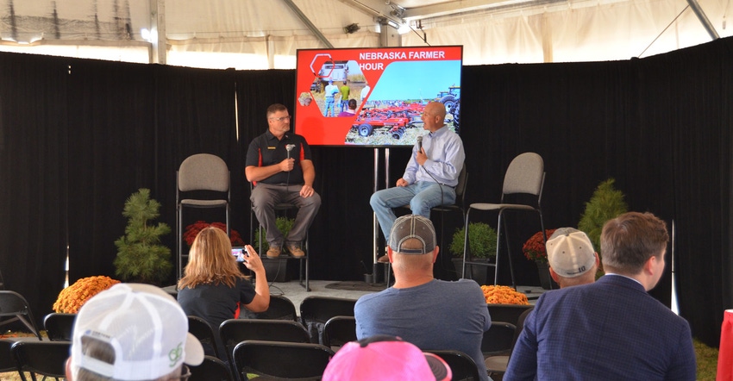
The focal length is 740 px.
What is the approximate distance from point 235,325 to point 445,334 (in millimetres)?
1029

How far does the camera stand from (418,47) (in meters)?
6.76

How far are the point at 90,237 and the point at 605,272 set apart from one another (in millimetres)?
5776

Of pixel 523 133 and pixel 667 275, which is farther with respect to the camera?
pixel 523 133

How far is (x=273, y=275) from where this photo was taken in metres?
6.89

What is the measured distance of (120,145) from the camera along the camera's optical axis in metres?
7.11

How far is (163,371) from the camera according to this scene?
1.03 metres

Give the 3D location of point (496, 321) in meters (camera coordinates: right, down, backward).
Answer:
(0.58, 0.59, -3.31)

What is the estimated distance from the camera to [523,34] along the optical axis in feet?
25.1

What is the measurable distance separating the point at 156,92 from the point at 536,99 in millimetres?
3725

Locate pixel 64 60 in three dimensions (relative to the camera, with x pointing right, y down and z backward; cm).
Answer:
(-270, -116, -663)

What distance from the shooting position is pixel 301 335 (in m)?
3.08

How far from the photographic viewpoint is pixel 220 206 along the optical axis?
21.6 feet

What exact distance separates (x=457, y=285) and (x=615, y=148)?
4.93 meters

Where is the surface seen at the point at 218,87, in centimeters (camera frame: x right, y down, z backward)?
(-151, -105, -758)

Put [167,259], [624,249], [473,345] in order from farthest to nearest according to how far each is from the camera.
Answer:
[167,259], [473,345], [624,249]

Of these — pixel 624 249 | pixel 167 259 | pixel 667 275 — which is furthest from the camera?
pixel 167 259

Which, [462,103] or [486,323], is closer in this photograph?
[486,323]

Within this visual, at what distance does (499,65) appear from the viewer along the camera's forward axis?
7258 millimetres

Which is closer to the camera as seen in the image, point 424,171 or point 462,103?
point 424,171

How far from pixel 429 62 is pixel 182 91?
2512 mm

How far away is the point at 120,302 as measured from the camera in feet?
3.40

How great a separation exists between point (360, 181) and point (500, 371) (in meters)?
4.76
